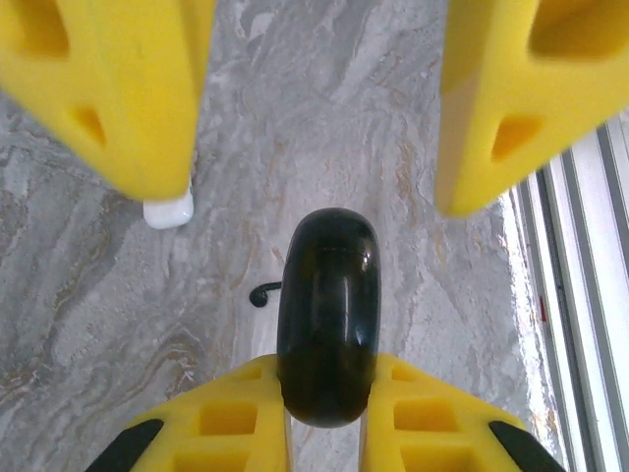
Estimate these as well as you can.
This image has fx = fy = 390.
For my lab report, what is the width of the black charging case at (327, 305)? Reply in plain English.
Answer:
Approximately 20 mm.
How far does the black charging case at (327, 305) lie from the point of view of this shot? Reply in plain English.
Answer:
Looks like 73 mm.
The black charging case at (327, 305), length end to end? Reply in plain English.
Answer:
It's about 46 mm long.
